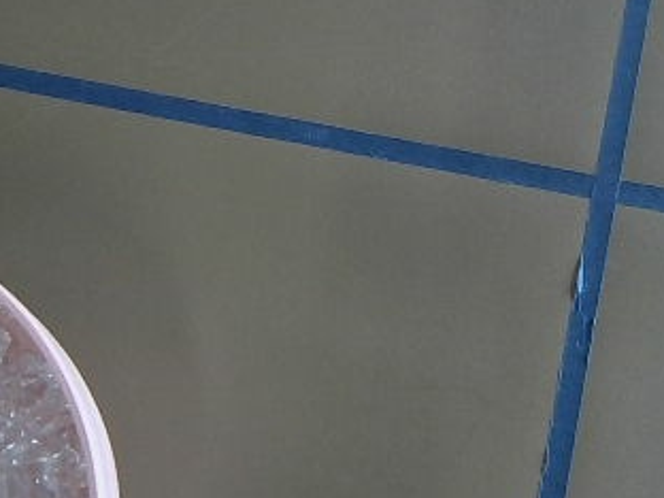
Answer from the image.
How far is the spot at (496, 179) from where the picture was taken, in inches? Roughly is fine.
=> The depth is 16in.
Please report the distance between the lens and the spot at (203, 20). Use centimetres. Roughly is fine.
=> It's 42cm away.
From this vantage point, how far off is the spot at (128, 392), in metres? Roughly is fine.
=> It's about 0.40m away.
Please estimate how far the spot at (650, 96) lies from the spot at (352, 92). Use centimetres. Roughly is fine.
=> The distance is about 12cm.
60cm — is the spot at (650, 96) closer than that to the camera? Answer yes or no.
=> yes
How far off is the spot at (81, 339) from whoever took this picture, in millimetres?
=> It's roughly 406mm from the lens.
